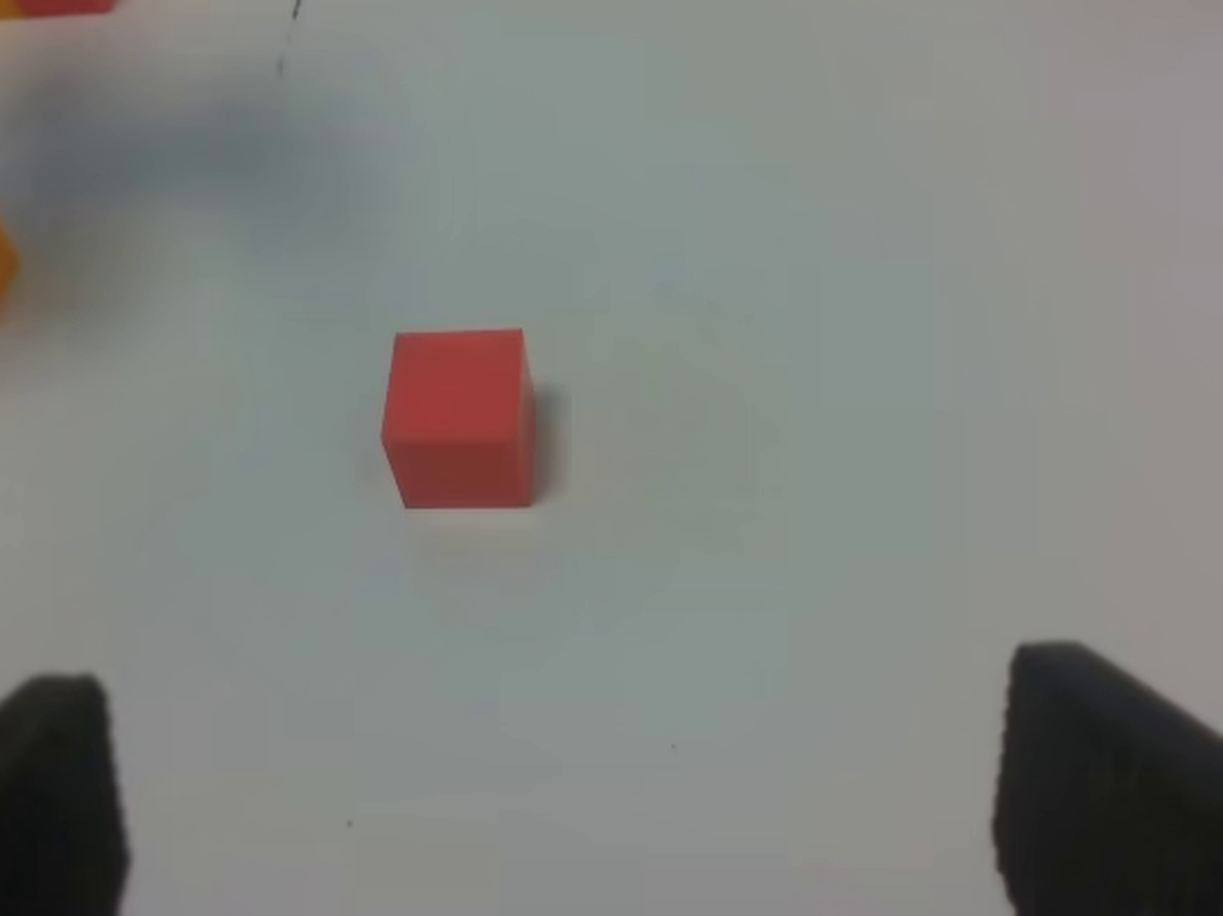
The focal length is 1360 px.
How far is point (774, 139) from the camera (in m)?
0.51
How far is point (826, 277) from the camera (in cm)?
46.4
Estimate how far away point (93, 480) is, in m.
0.45
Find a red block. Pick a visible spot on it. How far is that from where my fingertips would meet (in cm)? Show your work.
Where the fingertips would meet: at (547, 731), depth ≈ 12.0 cm
Red block: at (457, 439), depth ≈ 39.2 cm
Forward = object depth - fingertip depth = 39.2 - 12.0 = 27.2 cm
Right of the fingertips ≈ -1.5 cm
Down from the fingertips ≈ -1.4 cm
Straight-line distance = sqrt(forward^2 + right^2 + down^2) = sqrt(27.2^2 + (-1.5)^2 + (-1.4)^2) = 27.3 cm
